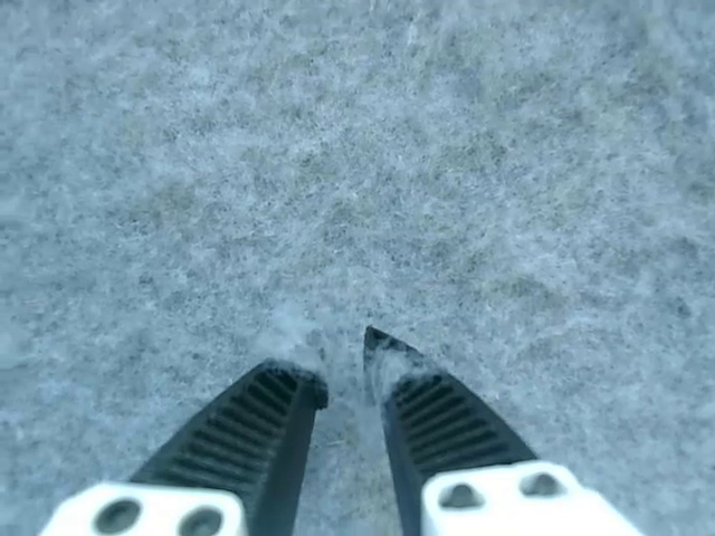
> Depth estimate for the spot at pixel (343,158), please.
roughly 13.9 cm
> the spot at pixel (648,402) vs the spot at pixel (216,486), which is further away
the spot at pixel (648,402)
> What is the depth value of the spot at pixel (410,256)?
roughly 13.5 cm
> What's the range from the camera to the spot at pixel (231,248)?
roughly 14.0 cm
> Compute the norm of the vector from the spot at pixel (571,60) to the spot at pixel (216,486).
roughly 13.2 cm
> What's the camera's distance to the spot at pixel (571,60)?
roughly 13.6 cm
